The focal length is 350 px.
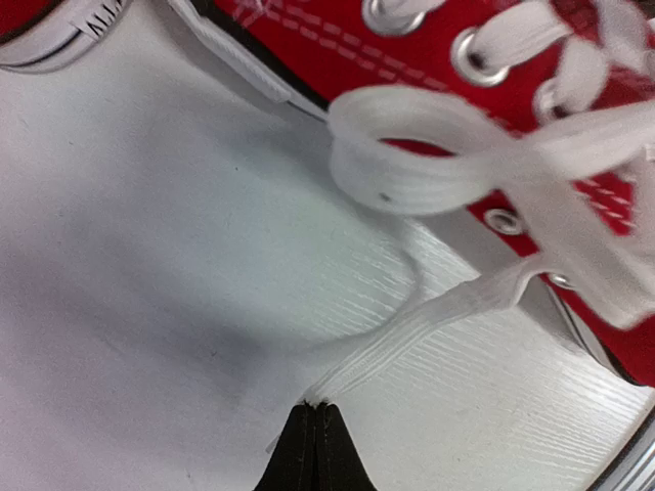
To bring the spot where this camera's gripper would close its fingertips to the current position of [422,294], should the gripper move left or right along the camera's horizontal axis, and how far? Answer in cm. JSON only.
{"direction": "right", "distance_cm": 3.2}

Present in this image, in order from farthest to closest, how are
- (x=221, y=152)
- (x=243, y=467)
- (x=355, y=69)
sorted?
(x=243, y=467) > (x=221, y=152) > (x=355, y=69)

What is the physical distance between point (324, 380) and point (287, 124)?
3.19 inches

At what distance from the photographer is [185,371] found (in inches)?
4.24

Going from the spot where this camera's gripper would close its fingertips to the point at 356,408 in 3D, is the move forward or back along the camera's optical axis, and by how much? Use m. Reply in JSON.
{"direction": "forward", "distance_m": 0.017}

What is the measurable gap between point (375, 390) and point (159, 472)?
10.2cm

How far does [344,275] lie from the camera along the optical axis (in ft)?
0.337

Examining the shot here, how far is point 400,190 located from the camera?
68mm

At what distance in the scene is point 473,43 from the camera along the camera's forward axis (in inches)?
1.78

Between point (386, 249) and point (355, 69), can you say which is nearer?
point (355, 69)

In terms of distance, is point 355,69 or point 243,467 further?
point 243,467

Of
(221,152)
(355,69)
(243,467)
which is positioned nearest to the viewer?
(355,69)

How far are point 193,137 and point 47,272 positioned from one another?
7.6 cm

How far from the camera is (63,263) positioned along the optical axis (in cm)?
10.1

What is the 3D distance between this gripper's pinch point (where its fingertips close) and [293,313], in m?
0.032

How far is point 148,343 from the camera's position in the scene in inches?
4.16

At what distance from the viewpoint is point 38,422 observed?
0.114 meters

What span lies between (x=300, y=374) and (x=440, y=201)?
0.242ft

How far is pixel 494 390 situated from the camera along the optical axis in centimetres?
11.2

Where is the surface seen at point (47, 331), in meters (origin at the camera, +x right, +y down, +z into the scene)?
(-0.107, 0.036, 0.105)

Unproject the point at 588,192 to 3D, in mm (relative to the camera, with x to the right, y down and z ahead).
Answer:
(45, -8, 46)

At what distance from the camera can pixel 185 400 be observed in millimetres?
110

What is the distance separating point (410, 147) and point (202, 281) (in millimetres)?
73

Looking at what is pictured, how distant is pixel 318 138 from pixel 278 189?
0.018 meters

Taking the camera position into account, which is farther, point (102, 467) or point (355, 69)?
point (102, 467)

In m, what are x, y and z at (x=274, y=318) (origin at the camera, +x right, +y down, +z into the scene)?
(-0.013, 0.024, 0.105)

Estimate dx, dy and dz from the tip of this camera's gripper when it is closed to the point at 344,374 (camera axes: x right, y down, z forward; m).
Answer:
(0.008, -0.007, 0.015)
